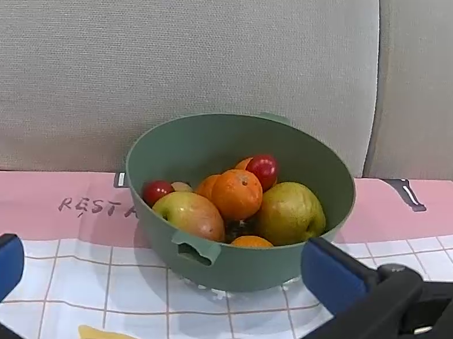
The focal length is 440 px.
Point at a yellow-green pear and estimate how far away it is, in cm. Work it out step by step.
Pixel: (289, 213)
Edge pixels: (256, 218), (322, 207)
Apparent size = sqrt((322 - 256)^2 + (218 - 207)^2) = 67 px
Physical size ≈ 5.9 cm
Depth = focal length * physical size / apparent size = 440 * 5.9 / 67 = 38.7 cm
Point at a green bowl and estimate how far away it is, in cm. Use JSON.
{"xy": [335, 167], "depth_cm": 38.1}
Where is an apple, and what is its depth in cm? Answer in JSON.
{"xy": [191, 214], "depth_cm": 33.6}
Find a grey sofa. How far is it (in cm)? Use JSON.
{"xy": [67, 26], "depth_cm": 43.6}
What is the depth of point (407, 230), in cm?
40.4
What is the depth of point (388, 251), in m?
0.381
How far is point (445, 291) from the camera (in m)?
0.077
